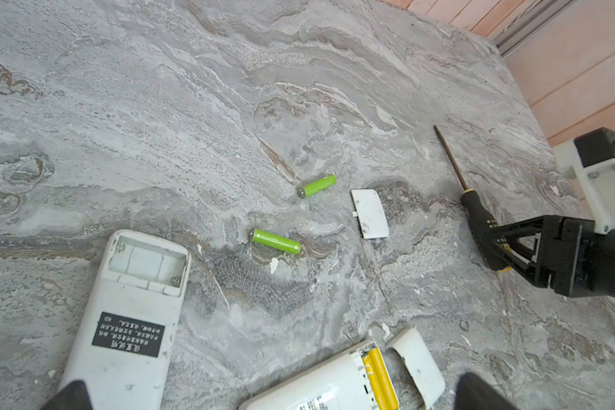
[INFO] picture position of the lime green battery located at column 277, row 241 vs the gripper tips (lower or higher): higher
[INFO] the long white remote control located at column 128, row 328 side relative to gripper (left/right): left
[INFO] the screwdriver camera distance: 426 mm
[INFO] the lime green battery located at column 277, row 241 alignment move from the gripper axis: right by 8 mm / down by 82 mm
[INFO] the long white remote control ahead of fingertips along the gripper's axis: 96 mm
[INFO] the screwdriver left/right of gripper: right
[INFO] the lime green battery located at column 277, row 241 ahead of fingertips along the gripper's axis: 185 mm
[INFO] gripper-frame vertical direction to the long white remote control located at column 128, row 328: down
